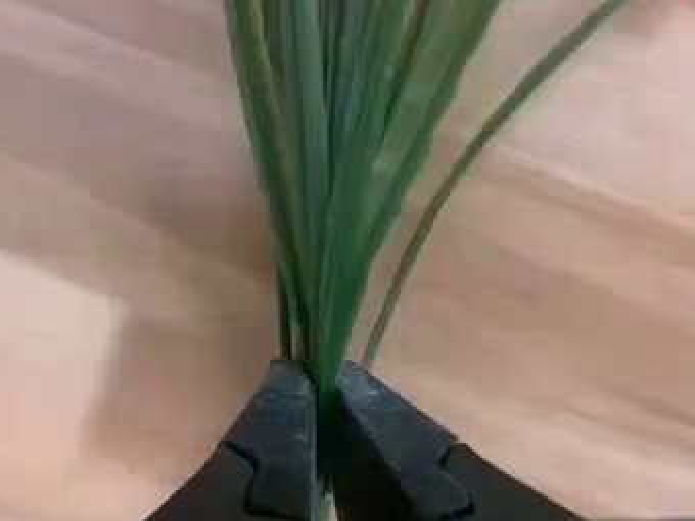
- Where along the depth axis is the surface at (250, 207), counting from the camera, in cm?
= 11.8
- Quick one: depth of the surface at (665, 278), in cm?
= 11.7
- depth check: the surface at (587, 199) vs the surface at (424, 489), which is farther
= surface at (587, 199)
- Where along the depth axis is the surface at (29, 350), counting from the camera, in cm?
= 12.7
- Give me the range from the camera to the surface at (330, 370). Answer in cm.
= 10.3
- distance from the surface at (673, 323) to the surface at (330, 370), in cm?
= 6.0
